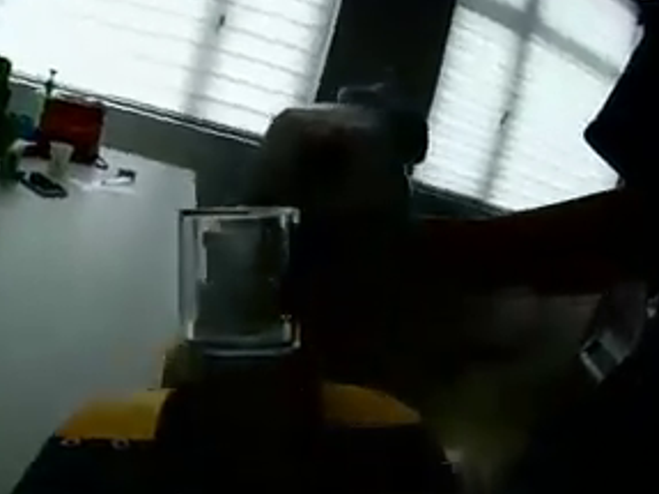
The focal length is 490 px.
Between pixel [313, 198] and pixel [347, 74], the one lying at greater depth is pixel [347, 74].
Pixel [191, 99] lies at roughly 7.5 ft from the camera.
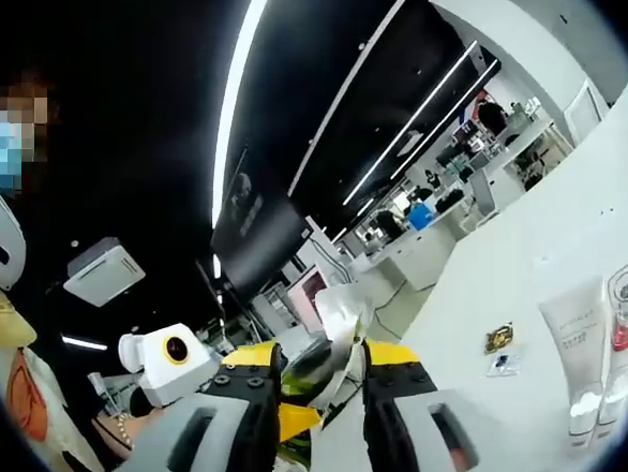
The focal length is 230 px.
Between pixel [180, 167] and pixel [296, 178], the one lying at greater depth is pixel [296, 178].
Pixel [434, 72] lies at roughly 10.0 ft from the camera.
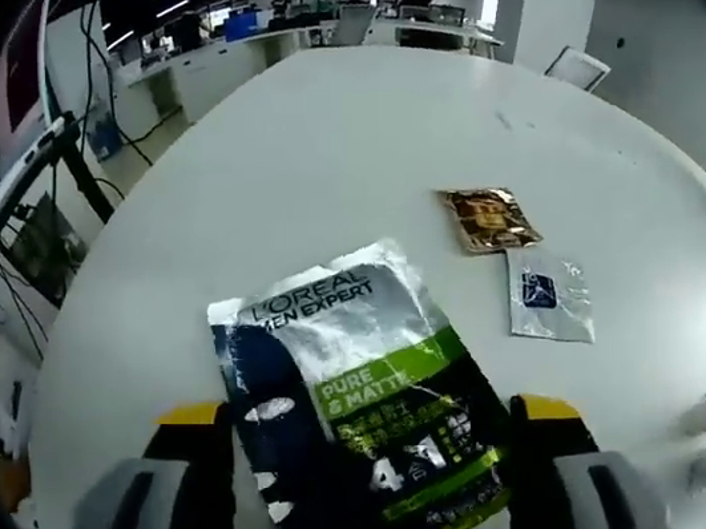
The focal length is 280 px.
Between pixel [301, 227] and pixel [289, 172], the one lying at greater depth is pixel [289, 172].
Pixel [176, 404] lies at roughly 0.4 ft from the camera.
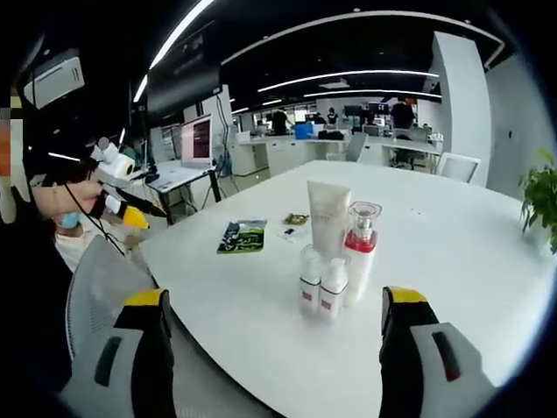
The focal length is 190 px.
Between pixel [236, 286] and pixel [198, 197], the one lying at greater depth is pixel [198, 197].
Pixel [273, 328] lies at roughly 0.8 ft from the camera.
